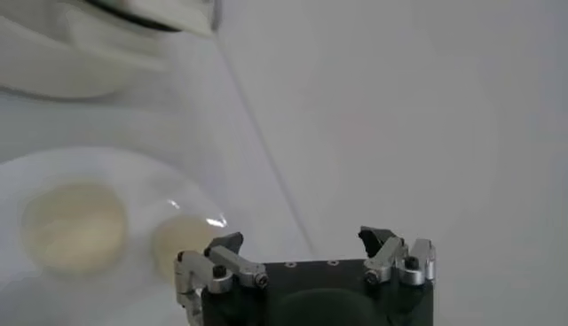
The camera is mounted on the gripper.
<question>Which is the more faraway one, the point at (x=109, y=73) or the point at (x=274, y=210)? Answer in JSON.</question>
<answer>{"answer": "point at (x=274, y=210)"}</answer>
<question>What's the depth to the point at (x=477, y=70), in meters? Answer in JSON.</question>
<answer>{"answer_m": 0.464}</answer>
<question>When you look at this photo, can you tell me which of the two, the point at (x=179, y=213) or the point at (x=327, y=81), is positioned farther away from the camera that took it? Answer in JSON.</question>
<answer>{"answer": "point at (x=327, y=81)"}</answer>
